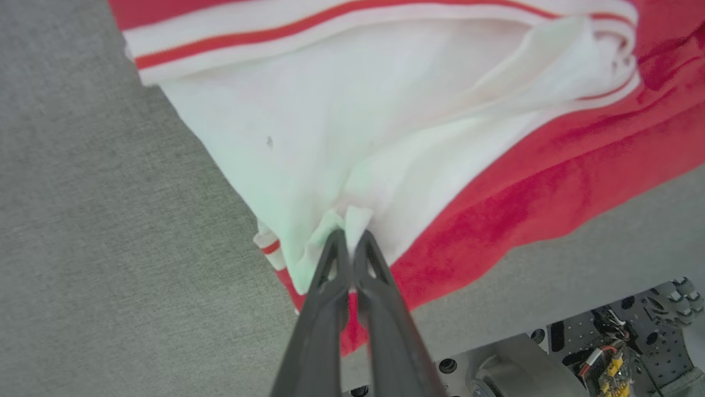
What depth would a depth sensor at the camera report for the white panel near <356, 112> (cm)? A rough figure will do.
12cm
What depth would a depth sensor at the camera report for the point at <638, 98> (cm)? A rough figure will do.
14cm
Where along the depth axis is the point at <471, 277>, counting from the camera (cm)? A rough figure will do.
15cm
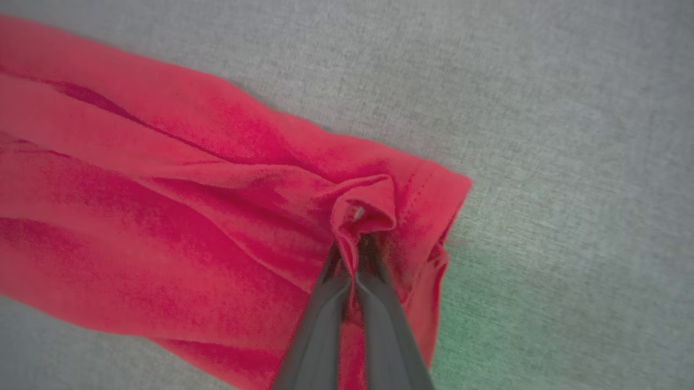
What depth would a depth sensor at the camera report for the grey upholstery near <569, 109> (cm)? A rough figure will do.
11cm
What depth would a depth sensor at the camera report for the green glow near <482, 330> (cm)? A rough figure will do.
11cm
Where along the depth axis is the point at <639, 241>, counting from the camera (cm)? A rough figure will do.
10cm
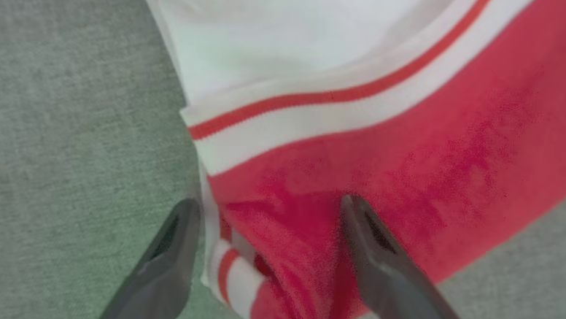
What depth would a depth sensor at the camera report for the garment near <465, 120> (cm)? A rough figure will do.
11cm
What depth would a depth sensor at the camera report for the point at <278, 137> (cm)? A rough figure will do.
10cm
Where along the depth axis is the point at <496, 46>, counting from the camera (cm)? A rough figure will do.
11cm
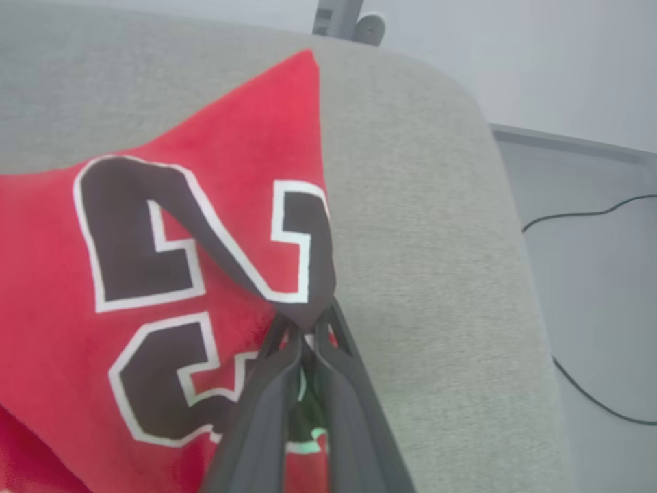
What depth would a depth sensor at the camera report for the point at <508, 109> (cm)? A rough figure will do.
71cm
What depth would a depth sensor at the camera report for the point at <648, 405> (cm)? A rough figure will do.
66cm
Where along the depth axis is the point at <84, 72>, counting from the camera (cm)? A rough figure will do.
22cm
